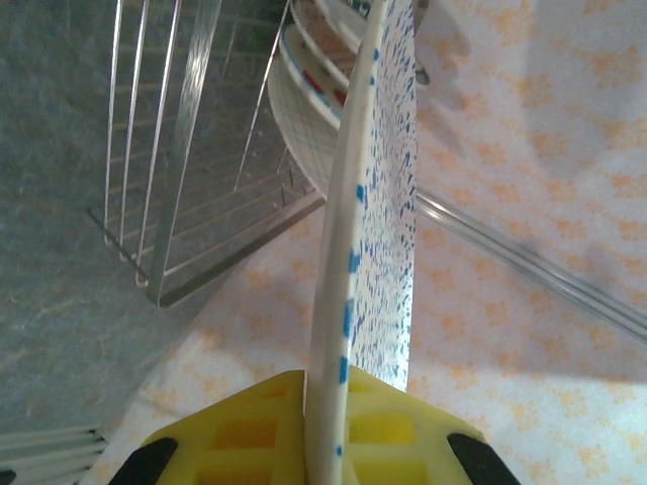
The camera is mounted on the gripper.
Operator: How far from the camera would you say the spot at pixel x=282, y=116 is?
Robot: 40.1 cm.
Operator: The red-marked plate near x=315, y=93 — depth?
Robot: 38.9 cm.
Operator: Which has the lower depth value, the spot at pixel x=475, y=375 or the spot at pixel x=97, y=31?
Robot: The spot at pixel x=97, y=31.
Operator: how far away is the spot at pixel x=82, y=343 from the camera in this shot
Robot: 46.7 cm.
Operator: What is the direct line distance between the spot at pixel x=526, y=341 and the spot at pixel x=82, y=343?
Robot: 74.7 cm.
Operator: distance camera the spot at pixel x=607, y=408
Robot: 71.7 cm.
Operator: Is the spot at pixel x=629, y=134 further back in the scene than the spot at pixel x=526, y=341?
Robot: No.
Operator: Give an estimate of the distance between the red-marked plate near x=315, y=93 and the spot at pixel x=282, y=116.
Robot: 4.1 cm.
